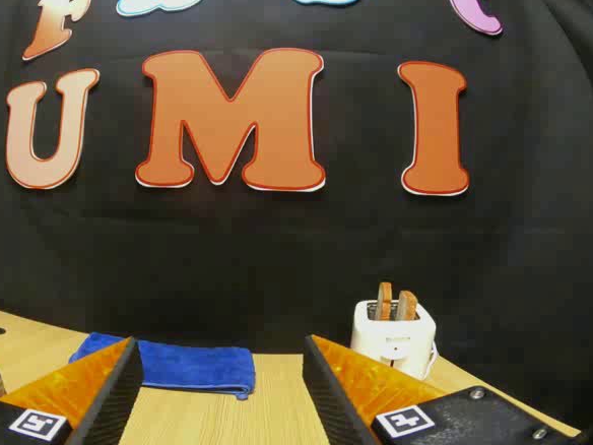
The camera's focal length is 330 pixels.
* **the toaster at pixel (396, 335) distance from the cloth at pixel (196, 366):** 0.356 m.
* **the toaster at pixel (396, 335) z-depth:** 0.408 m.
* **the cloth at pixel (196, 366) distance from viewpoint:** 0.521 m.
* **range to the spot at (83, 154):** 0.547 m.
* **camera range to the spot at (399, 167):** 0.590 m.
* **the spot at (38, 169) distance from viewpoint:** 0.538 m.
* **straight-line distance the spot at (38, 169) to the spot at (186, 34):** 0.479 m.
